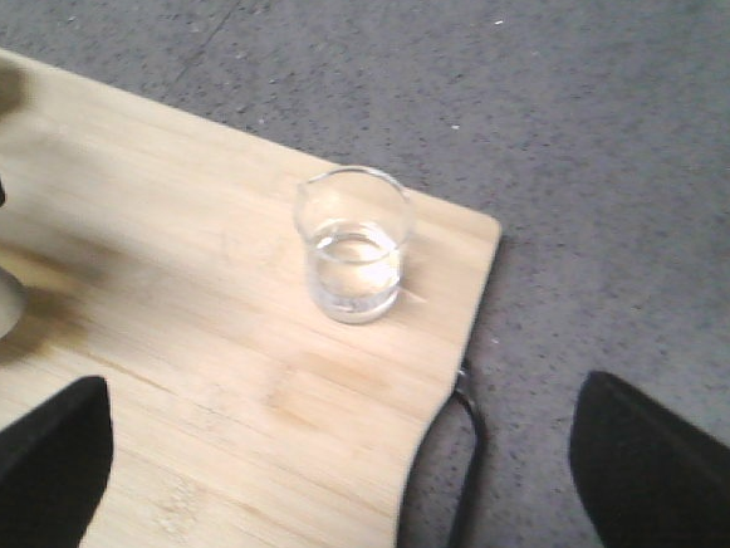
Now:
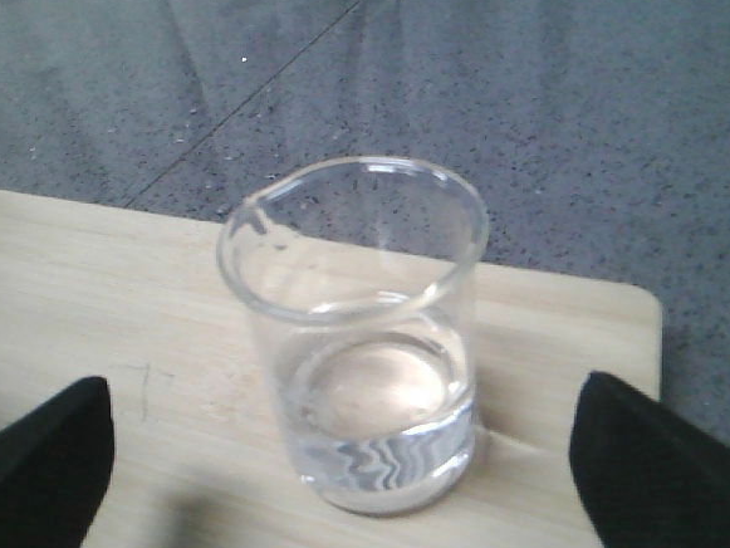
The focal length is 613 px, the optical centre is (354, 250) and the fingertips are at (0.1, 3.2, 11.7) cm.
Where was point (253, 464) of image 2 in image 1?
[289, 294]
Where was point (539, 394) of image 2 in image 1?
[430, 273]
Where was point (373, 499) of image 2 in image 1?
[346, 316]
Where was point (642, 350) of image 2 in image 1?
[484, 255]
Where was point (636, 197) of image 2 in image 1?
[513, 142]
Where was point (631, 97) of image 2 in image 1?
[535, 47]
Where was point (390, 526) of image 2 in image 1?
[354, 328]
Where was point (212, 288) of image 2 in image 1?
[252, 185]
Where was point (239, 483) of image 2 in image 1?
[283, 302]
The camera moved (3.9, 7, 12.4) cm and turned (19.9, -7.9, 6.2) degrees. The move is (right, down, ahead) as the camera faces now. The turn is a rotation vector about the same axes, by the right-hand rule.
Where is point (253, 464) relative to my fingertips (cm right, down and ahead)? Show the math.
Match in image 1: (289, 294)
Lens distortion: small
Without the rotation = (289, 294) rotated by (-19.9, 7.9, -6.2) degrees = (390, 525)
Shift in x = 390 - 253 = 137 px
Pixels from centre = 390 - 354 = 36 px
Depth = (focal length * move right - pixels from centre * move ahead) / shift = (613 * 3.9 - 36 * 12.4) / 137 = (2390.7 - 446.4) / 137 = 1944.3 / 137 = 14.2 cm
Right of the camera = (x - centre x) * depth / focal length = (253 - 354) * 14.2 / 613 = -2.3 cm
Down from the camera = (y - centre y) * depth / focal length = (464 - 250) * 14.2 / 613 = 5.0 cm
Offset = (right, down, depth) - fingertips = (-2.3, 5.0, 14.2) - (0.1, 3.2, 11.7) = (-2.4, 1.8, 2.5) cm
Between the fingers? no
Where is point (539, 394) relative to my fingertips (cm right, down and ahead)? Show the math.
Match in image 1: (430, 273)
Lens distortion: small
Without the rotation = (430, 273) rotated by (-19.9, 7.9, -6.2) degrees = (543, 488)
Shift in y = 488 - 394 = 94 px
Pixels from centre = 488 - 250 = 238 px
Depth = (focal length * move down - pixels from centre * move ahead) / shift = (613 * 7 - 238 * 12.4) / 94 = (4291 - 2951.2) / 94 = 1339.8 / 94 = 14.3 cm
Right of the camera = (x - centre x) * depth / focal length = (539 - 354) * 14.3 / 613 = 4.3 cm
Down from the camera = (y - centre y) * depth / focal length = (394 - 250) * 14.3 / 613 = 3.4 cm
Offset = (right, down, depth) - fingertips = (4.3, 3.4, 14.3) - (0.1, 3.2, 11.7) = (4.2, 0.2, 2.6) cm
Between the fingers? no
